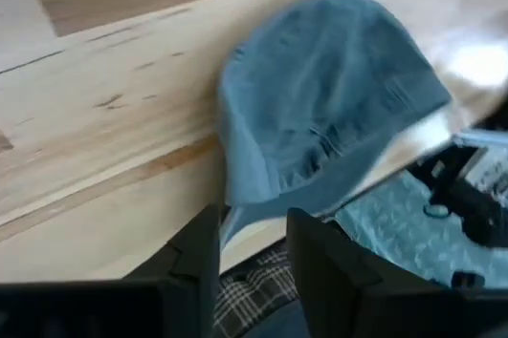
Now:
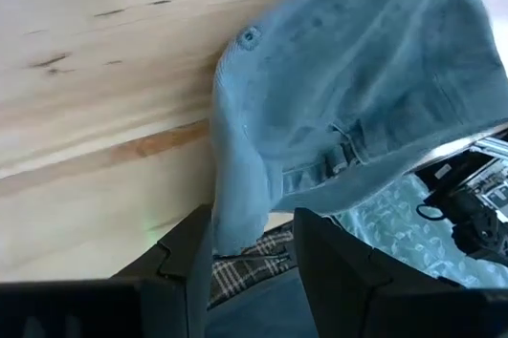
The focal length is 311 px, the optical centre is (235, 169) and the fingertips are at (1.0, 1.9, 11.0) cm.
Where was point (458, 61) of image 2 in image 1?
[397, 67]
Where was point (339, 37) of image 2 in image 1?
[300, 51]
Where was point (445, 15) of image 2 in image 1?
[376, 34]
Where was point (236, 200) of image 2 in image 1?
[245, 191]
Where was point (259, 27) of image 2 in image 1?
[245, 45]
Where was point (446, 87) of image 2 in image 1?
[393, 88]
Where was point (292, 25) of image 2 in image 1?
[266, 45]
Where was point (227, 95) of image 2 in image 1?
[228, 100]
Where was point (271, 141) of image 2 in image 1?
[264, 143]
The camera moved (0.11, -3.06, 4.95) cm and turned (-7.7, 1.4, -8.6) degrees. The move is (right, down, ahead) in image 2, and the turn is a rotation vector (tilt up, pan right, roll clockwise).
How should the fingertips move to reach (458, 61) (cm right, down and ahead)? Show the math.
Match in image 1: (397, 67)
Lens distortion: small
Corrected for the turn = (397, 67) rotated by (7.7, -1.4, 8.6) degrees = (412, 47)
Parallax in x = 412 - 458 = -46 px
Pixels from centre = 412 - 235 = 177 px
Depth = (focal length * move right - pixels from centre * move ahead) / parallax = (311 * 0.11 - 177 * 4.95) / (-46) = (34.21 - 876.15) / (-46) = -841.94 / (-46) = 18.3 cm
Right of the camera ~ 13.3 cm
Down from the camera ~ -6.5 cm
From the fingertips = (right, down, depth) - fingertips = (13.3, -6.5, 18.3) - (1.0, 1.9, 11.0) = (12.3, -8.4, 7.3) cm
If I closed now, would that point be between the fingertips? no
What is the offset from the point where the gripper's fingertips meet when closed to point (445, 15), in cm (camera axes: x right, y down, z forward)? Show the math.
Match in image 1: (376, 34)
Lens distortion: small
Corrected for the turn = (376, 34) rotated by (7.7, -1.4, 8.6) degrees = (399, 7)
Parallax in x = 399 - 445 = -46 px
Pixels from centre = 399 - 235 = 164 px
Depth = (focal length * move right - pixels from centre * move ahead) / parallax = (311 * 0.11 - 164 * 4.95) / (-46) = (34.21 - 811.8) / (-46) = -777.59 / (-46) = 16.9 cm
Right of the camera ~ 11.6 cm
Down from the camera ~ -8.5 cm
From the fingertips = (right, down, depth) - fingertips = (11.6, -8.5, 16.9) - (1.0, 1.9, 11.0) = (10.6, -10.4, 5.9) cm
If I closed now, would that point be between the fingertips? no
